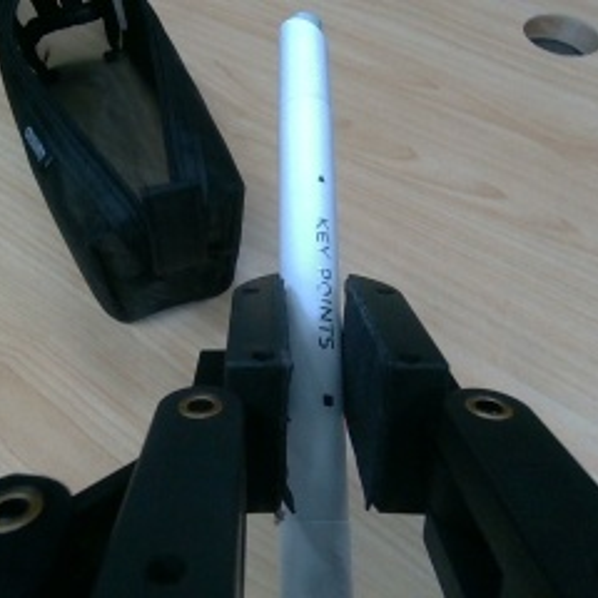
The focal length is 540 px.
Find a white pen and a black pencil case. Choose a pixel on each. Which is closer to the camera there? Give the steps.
White pen: at (315, 531), depth ≈ 8.9 cm
Black pencil case: at (125, 145), depth ≈ 29.2 cm
Depths: 8.9 < 29.2
Closer: white pen
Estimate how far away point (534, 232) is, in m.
0.262
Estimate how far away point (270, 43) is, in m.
0.349
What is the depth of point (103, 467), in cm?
19.8
